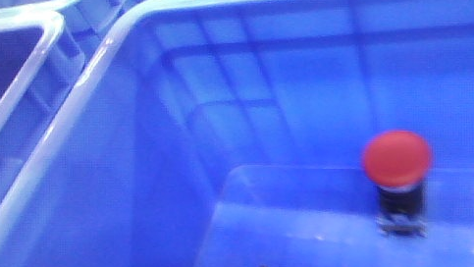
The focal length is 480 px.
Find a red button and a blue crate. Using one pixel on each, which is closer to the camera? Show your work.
Red button: at (397, 157), depth ≈ 28.4 cm
Blue crate: at (194, 163), depth ≈ 37.2 cm
Depths: 28.4 < 37.2
Answer: red button
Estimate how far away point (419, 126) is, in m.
0.320
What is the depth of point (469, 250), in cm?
31.6
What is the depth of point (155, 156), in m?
0.326
